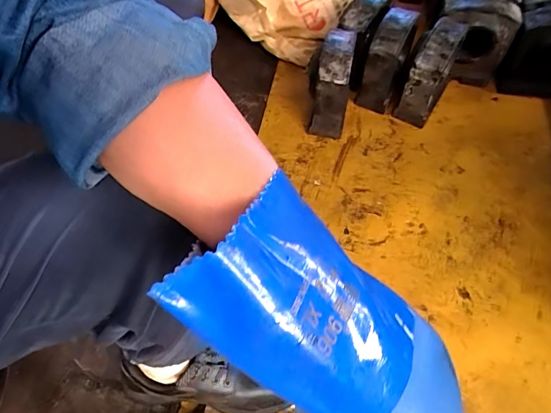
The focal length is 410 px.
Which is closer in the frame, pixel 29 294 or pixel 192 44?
pixel 192 44

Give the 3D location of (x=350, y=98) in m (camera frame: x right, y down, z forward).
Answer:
(0.185, -0.265, 1.006)

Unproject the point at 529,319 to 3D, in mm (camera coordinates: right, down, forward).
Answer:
(419, 186, 673)

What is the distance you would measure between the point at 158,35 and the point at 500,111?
0.870 metres

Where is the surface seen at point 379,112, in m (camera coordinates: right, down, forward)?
(0.244, -0.220, 0.959)

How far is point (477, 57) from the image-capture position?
858mm

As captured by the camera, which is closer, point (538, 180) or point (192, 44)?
point (192, 44)

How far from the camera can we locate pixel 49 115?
0.223 meters

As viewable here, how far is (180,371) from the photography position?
0.546m

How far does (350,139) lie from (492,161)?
0.982 feet

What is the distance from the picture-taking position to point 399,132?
3.025 feet

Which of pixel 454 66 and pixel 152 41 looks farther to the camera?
pixel 454 66

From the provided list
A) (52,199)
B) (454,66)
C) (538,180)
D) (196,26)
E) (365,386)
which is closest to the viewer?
(365,386)

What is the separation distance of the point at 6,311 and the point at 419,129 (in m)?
0.830

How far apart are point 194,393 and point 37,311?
320 mm

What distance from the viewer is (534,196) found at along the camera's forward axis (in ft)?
2.642

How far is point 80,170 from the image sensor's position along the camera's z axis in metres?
0.230

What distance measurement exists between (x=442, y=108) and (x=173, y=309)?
89.2cm

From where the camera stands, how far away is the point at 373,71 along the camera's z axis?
87.3 cm

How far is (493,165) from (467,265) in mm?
248

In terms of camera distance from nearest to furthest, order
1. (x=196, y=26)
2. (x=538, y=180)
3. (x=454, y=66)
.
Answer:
(x=196, y=26), (x=538, y=180), (x=454, y=66)

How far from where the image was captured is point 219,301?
6.29 inches

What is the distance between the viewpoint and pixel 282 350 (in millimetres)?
166
